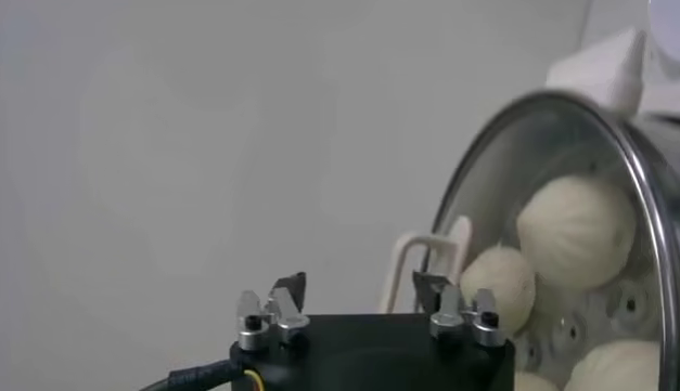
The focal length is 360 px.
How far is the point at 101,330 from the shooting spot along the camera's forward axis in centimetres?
58.8

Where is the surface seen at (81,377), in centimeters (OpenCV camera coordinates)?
(-43.3, 30.5, 59.1)

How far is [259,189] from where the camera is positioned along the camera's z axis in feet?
1.89

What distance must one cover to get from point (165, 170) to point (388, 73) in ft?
1.28

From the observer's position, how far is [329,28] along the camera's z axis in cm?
55.7

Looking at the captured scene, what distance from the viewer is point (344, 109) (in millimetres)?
566

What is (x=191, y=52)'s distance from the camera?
0.56 m

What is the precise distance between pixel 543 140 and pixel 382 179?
32.7 cm

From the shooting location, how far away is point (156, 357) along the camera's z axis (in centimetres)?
59.1

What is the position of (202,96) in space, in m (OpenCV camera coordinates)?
(-0.219, -0.157, 0.566)

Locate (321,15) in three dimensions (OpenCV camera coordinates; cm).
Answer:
(-2.9, -28.1, 55.6)

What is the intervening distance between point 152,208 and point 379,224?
369 mm

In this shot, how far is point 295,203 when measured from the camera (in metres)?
0.58

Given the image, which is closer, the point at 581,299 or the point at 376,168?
the point at 581,299

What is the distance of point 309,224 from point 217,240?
153 millimetres

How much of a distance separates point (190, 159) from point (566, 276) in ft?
1.74

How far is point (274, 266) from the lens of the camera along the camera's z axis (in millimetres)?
583

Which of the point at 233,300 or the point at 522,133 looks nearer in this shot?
the point at 522,133

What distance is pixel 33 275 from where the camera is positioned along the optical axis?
1.904ft

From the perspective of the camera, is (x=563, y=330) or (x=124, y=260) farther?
(x=124, y=260)

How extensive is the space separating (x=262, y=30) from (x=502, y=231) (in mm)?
462
